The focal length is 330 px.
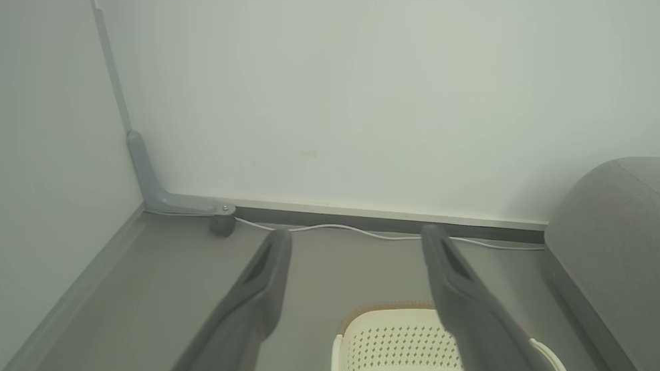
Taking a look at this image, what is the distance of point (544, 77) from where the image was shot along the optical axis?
2.113ft

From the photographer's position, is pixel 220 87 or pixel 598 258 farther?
pixel 220 87

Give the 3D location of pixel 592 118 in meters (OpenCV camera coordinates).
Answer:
(0.590, -0.154, 0.677)

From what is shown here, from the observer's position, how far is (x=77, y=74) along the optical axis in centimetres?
59.2

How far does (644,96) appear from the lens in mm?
638

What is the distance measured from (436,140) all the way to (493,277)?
36.2cm

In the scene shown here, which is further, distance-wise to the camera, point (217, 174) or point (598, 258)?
point (217, 174)

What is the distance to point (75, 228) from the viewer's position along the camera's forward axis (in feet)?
1.981

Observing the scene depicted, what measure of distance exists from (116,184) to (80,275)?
0.193 meters

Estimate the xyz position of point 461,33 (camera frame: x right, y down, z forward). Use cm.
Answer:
(25.2, -29.2, 62.0)

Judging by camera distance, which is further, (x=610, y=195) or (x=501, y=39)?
(x=501, y=39)

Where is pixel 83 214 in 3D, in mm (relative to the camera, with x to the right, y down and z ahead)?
(-447, 53, 621)

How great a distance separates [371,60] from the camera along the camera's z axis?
0.662m

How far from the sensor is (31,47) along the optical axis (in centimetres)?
49.9

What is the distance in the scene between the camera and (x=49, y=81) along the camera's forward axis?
0.535 metres

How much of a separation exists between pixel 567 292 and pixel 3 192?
0.993 metres

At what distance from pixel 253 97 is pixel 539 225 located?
2.633ft

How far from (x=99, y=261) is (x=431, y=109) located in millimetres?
749

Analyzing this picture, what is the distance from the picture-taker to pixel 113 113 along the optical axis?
689 millimetres

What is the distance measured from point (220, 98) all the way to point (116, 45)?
0.677ft

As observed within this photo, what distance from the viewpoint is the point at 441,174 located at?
30.91 inches
